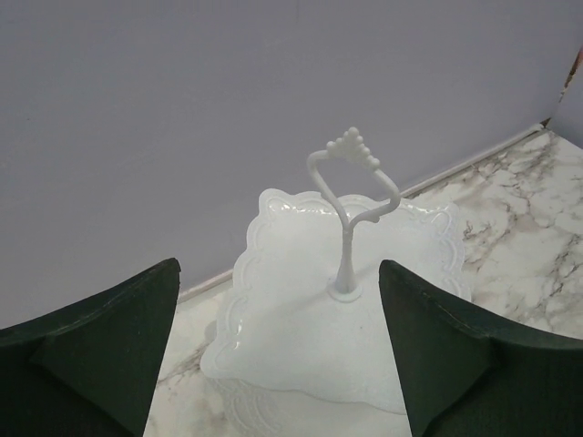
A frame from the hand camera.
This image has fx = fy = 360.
(1) what is distance between the surface at (169, 109) and the surface at (374, 125)
Give it in centimetres.
Solution: 27.7
(2) Farther one, the surface at (50, 187) or the surface at (274, 167)?
Solution: surface at (274, 167)
(3) Give the depth of the surface at (450, 67) relative to the camera. Give it in centimetres.
Solution: 49.0
